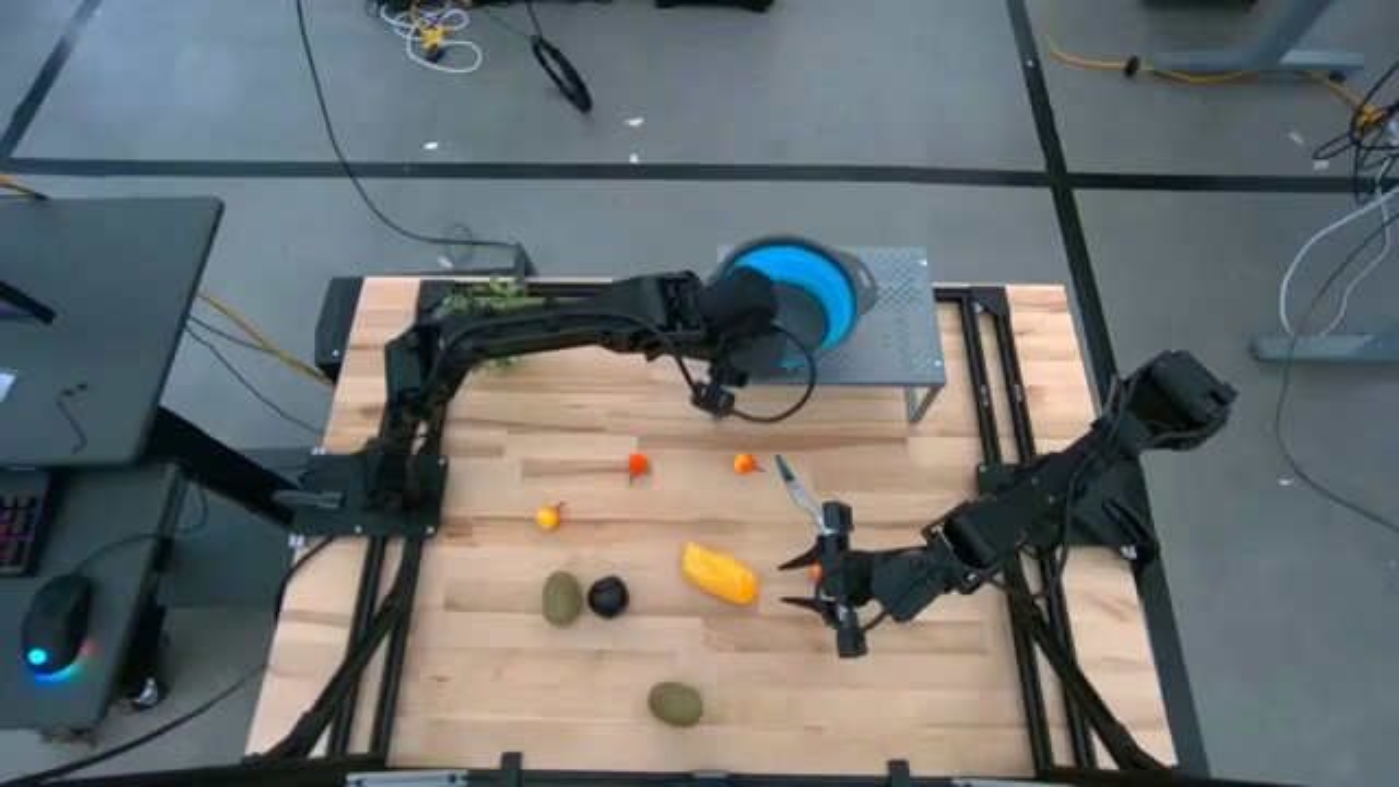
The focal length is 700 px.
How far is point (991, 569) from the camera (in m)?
0.739
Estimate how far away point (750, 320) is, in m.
0.735
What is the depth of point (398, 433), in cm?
81.1
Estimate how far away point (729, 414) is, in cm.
86.6
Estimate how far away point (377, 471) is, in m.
0.883
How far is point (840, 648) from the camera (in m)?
0.794
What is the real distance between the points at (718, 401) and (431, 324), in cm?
34.0
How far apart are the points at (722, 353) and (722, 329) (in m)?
0.071
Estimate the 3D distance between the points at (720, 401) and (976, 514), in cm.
31.6
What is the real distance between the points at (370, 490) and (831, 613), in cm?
60.5
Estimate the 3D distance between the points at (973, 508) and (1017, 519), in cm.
4.4
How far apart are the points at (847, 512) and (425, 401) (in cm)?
50.5
